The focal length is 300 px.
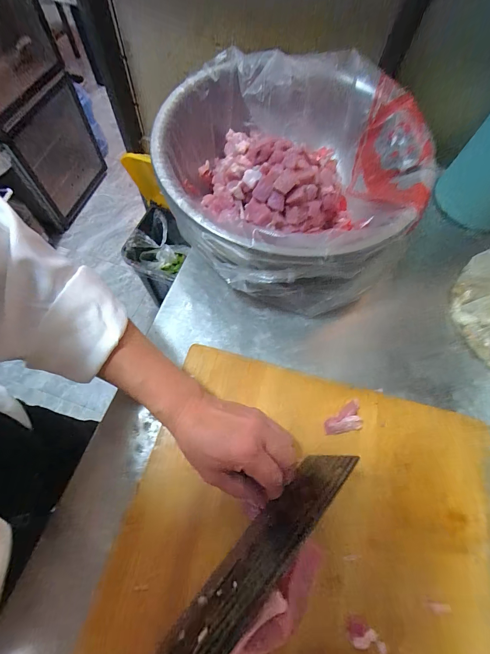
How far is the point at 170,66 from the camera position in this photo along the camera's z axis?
2.173 ft

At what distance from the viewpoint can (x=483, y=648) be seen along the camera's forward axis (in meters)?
0.265

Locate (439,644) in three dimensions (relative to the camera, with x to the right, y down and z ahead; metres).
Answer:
(0.173, 0.282, 0.265)

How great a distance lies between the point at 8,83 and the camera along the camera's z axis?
0.863 m

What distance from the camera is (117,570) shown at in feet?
0.938

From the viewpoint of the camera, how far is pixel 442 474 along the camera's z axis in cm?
32.0

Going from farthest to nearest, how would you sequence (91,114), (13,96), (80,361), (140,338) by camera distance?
(91,114)
(13,96)
(140,338)
(80,361)

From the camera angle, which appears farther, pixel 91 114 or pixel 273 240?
pixel 91 114

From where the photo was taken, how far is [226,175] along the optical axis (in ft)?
1.324

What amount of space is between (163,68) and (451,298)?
77.0 cm

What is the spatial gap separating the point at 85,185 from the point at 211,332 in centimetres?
162.4

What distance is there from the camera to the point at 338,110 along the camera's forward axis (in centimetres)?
41.0

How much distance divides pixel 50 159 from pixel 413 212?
5.837ft

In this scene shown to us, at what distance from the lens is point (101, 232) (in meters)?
1.398

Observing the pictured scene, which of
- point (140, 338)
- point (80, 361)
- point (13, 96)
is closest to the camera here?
point (80, 361)

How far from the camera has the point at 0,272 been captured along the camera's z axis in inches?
8.77

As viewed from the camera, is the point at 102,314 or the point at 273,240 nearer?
the point at 102,314

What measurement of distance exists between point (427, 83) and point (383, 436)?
0.551 m

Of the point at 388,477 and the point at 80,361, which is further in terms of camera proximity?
the point at 388,477

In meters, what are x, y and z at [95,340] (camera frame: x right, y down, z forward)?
(-0.129, 0.012, 0.258)

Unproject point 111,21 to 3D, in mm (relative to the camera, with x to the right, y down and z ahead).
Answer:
(-307, -702, 687)

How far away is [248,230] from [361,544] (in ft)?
1.091

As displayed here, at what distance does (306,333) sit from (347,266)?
4.10 inches
